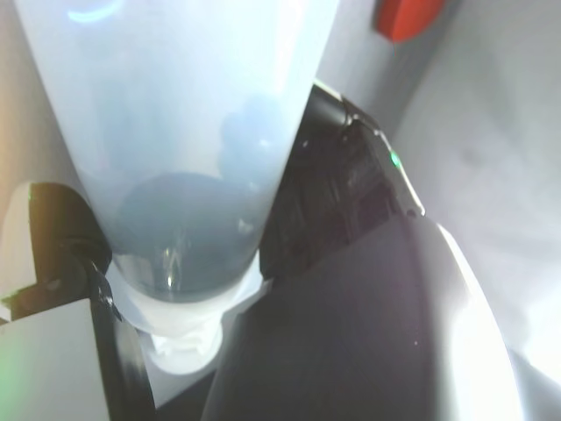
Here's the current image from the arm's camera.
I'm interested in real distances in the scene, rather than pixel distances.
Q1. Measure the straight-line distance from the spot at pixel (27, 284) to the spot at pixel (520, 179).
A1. Looks like 33.9 centimeters.

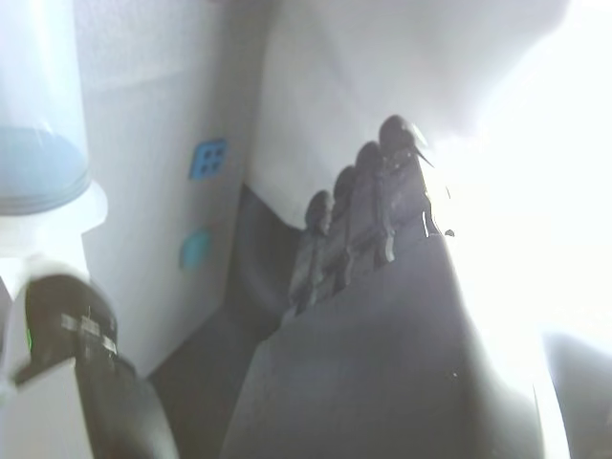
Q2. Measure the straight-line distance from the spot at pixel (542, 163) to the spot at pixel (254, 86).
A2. Looks like 32.3 centimeters.

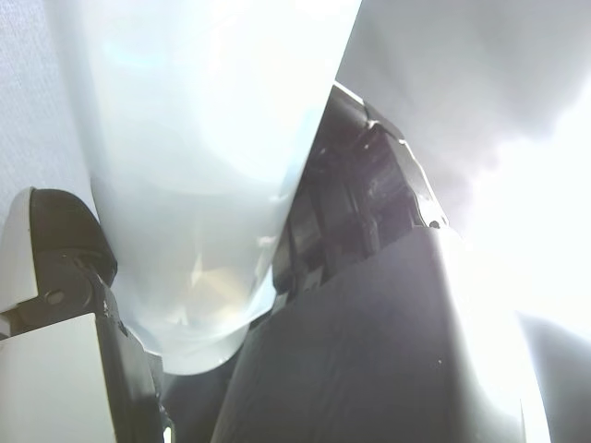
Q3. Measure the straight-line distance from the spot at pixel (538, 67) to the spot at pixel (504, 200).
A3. Looks like 13.9 centimeters.

